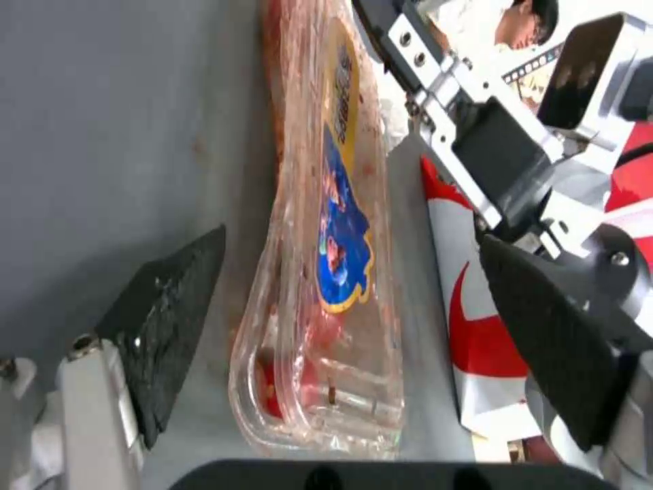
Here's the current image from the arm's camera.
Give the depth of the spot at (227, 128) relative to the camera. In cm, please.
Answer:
Somewhere near 14.6 cm.
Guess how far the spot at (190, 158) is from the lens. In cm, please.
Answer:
It's about 12.6 cm away.
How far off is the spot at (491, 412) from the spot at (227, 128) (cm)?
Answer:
33.9 cm
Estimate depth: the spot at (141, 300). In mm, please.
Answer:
Roughly 84 mm from the viewpoint.
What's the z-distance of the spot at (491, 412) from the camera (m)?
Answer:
Maybe 0.346 m.
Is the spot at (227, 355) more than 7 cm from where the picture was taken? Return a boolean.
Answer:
True
